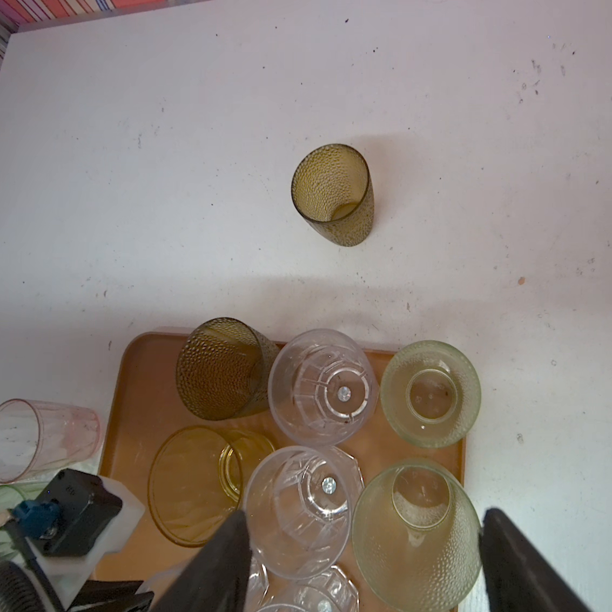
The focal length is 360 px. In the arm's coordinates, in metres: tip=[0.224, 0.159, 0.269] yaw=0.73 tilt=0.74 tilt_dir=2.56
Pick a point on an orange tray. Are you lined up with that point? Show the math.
Orange tray: pixel (148, 412)
Going straight down, the gripper lands at: (419, 449)
Gap right in the image ≈ -0.296 m
Gap up in the image ≈ 0.035 m
Image right, in the arm's axes = (cos(yaw), sin(yaw)) = (cos(0.73), sin(0.73)) = (0.745, 0.667)
Image up, in the arm's axes = (-sin(yaw), cos(yaw)) = (-0.667, 0.745)
Move = gap right × image right + gap up × image up = -0.296 × (0.745, 0.667) + 0.035 × (-0.667, 0.745) = (-0.244, -0.171) m
New position = tip + move = (0.224, 0.159) + (-0.244, -0.171) = (-0.020, -0.012) m
Distance to move = √((-0.244)² + (-0.171)²) = 0.298 m
Lined up (within 0.02 m)? 0.298 ≥ 0.02, so no
